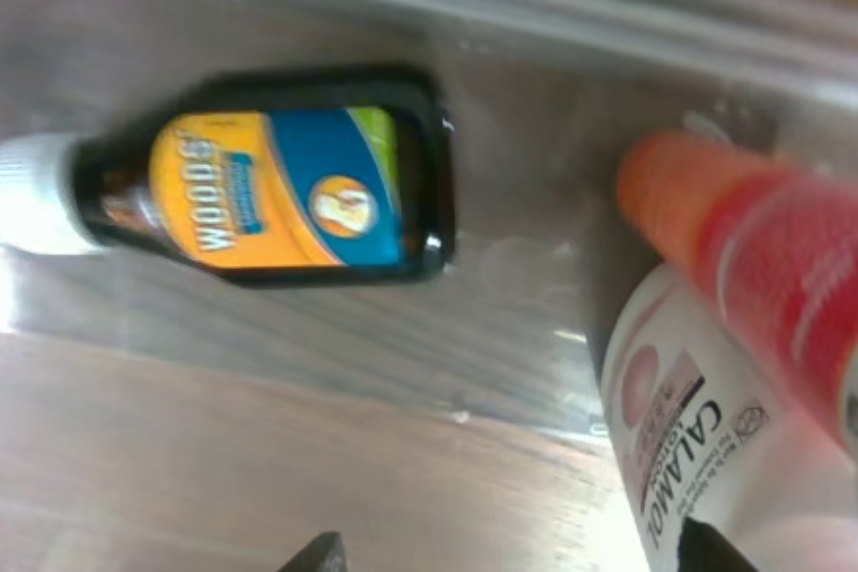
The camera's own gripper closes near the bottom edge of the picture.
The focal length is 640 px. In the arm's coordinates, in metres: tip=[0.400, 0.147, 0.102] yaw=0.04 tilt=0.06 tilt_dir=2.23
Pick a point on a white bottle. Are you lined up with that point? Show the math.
White bottle: pixel (729, 461)
Where the gripper would land: (499, 316)
Error right in the image ~ 0.041 m
Error up in the image ~ 0.006 m (measured in the arm's xy plane; from this camera angle, the point appears below the landing spot)
Image right, in the arm's axes = (cos(yaw), sin(yaw)) = (cos(0.04), sin(0.04)) = (0.999, 0.040)
Image up, in the arm's axes = (-sin(yaw), cos(yaw)) = (-0.040, 0.999)
Move = error right * image right + error up * image up = 0.041 * (0.999, 0.040) + 0.006 * (-0.040, 0.999) = (0.041, 0.008) m
Goal = tip + move = (0.400, 0.147) + (0.041, 0.008) = (0.441, 0.155) m
Distance to move = sqrt(0.041**2 + 0.008**2) = 0.042 m
Lined up (within 0.02 m)? 0.042 >= 0.02, so no
